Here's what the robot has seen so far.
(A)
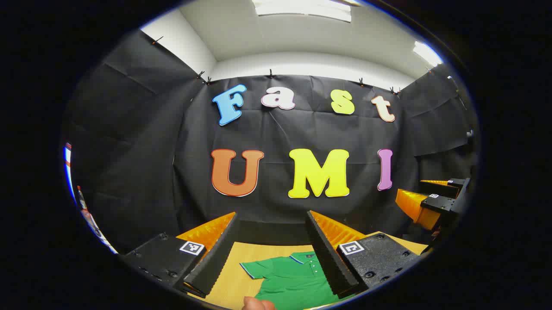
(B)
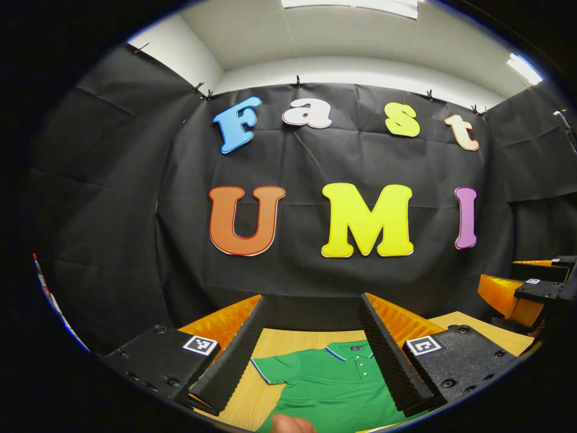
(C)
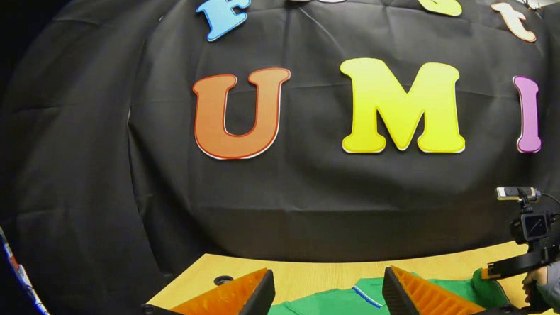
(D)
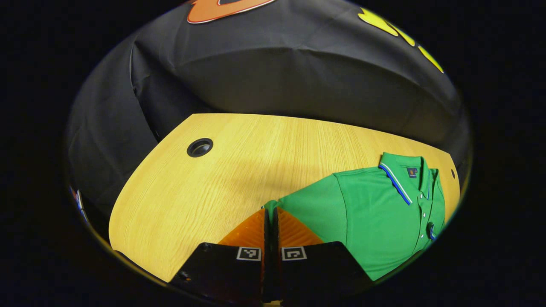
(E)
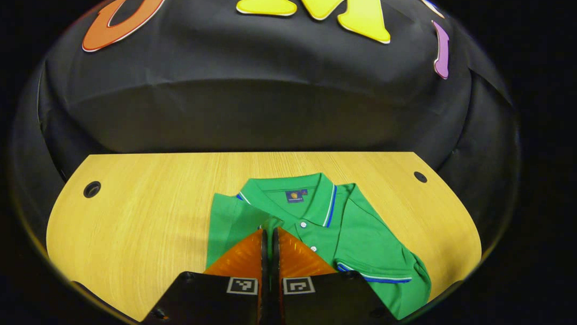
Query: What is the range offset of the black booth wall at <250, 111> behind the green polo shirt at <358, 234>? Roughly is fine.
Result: around 87 mm
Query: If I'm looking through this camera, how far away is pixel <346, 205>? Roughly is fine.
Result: around 247 mm
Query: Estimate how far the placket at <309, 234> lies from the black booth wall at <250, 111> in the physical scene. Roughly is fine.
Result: around 247 mm
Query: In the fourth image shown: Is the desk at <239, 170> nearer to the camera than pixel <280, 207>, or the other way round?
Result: pixel <280, 207>
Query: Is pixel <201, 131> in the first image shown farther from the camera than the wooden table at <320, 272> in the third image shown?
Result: yes
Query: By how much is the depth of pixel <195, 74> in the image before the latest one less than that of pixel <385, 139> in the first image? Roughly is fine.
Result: 463 mm
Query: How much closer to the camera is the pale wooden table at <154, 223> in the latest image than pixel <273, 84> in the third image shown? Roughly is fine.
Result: 427 mm
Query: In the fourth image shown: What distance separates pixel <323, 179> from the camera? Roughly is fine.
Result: around 170 mm
